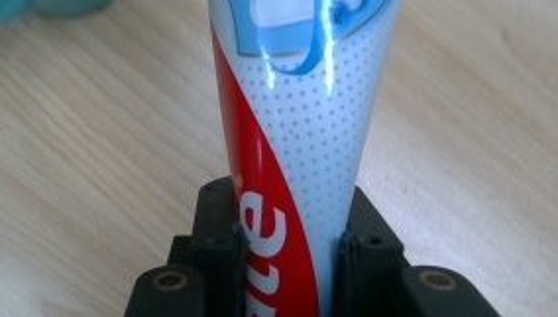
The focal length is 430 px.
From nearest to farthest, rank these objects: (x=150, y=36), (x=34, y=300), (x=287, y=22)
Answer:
1. (x=287, y=22)
2. (x=34, y=300)
3. (x=150, y=36)

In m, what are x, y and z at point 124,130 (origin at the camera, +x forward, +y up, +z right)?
(0.198, 0.013, -0.073)

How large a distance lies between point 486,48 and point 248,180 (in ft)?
0.59

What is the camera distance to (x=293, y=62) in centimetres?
6.7

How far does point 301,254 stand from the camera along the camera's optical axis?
76mm

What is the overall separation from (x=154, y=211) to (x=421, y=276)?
143mm

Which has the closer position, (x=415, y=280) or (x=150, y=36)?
(x=415, y=280)

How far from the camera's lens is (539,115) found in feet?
0.68

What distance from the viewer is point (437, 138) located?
0.664 ft

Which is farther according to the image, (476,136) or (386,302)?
(476,136)

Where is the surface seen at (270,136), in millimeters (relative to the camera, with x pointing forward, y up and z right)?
(70, 3, -2)

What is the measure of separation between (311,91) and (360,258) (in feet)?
0.10

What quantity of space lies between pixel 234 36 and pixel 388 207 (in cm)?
14.6

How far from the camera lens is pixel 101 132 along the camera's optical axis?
0.648 feet

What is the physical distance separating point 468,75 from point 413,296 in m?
0.17

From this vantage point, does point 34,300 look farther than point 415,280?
Yes

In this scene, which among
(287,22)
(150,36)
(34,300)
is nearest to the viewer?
(287,22)

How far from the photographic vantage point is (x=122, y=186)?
0.19m

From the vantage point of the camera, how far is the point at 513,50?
8.35 inches

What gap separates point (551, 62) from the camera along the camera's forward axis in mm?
211

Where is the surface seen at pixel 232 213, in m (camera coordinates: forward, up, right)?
(0.085, -0.011, -0.009)

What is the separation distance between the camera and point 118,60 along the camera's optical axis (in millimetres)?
205
